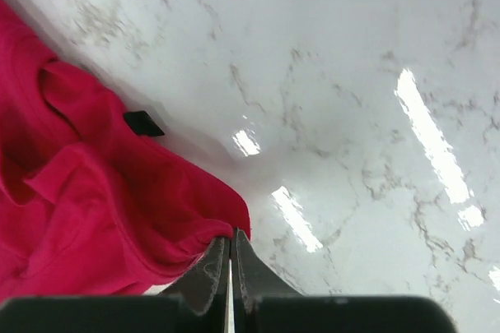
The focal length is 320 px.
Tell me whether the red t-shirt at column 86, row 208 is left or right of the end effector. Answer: left
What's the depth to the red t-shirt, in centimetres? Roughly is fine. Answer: 22 cm
